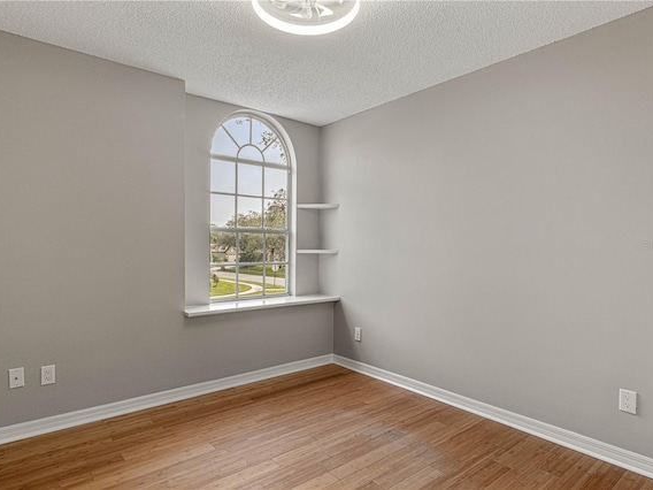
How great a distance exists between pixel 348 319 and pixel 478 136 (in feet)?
6.78

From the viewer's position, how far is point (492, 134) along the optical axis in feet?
9.34

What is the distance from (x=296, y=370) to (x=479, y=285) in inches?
75.0

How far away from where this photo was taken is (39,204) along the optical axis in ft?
8.18

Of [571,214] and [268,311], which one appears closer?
[571,214]

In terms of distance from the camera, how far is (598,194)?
92.3 inches

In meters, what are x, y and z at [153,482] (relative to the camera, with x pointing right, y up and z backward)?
(-0.89, -1.22, -2.00)

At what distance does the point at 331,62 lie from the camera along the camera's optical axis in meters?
2.79

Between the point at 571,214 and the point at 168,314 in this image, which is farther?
the point at 168,314

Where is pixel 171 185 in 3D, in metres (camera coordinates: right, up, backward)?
(-1.22, 0.47, -3.08)

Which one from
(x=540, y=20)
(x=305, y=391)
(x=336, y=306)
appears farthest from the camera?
(x=336, y=306)

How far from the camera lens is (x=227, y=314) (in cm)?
336

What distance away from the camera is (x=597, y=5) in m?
2.12

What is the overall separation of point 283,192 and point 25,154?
89.1 inches

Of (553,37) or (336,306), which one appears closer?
(553,37)

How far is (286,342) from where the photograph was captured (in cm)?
375

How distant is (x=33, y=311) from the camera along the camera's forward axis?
2.48 m

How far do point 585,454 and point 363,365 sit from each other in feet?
6.10

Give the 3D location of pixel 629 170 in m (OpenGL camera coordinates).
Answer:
(1.67, 0.41, -2.23)

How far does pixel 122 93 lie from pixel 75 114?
0.37m

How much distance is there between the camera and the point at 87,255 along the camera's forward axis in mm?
2672

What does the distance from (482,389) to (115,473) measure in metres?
2.40

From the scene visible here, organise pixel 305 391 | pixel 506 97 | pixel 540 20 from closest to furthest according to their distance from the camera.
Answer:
pixel 540 20
pixel 506 97
pixel 305 391
